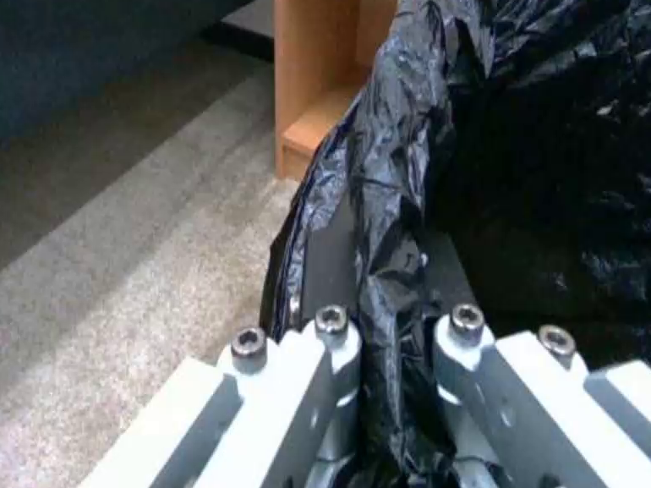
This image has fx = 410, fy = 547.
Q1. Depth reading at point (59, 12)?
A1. 42.5 cm.

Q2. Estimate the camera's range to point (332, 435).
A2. 9.4 cm.

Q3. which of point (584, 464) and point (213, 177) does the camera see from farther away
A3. Point (213, 177).

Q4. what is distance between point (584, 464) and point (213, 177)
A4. 72.8 cm.

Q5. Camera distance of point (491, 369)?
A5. 8.2 cm.

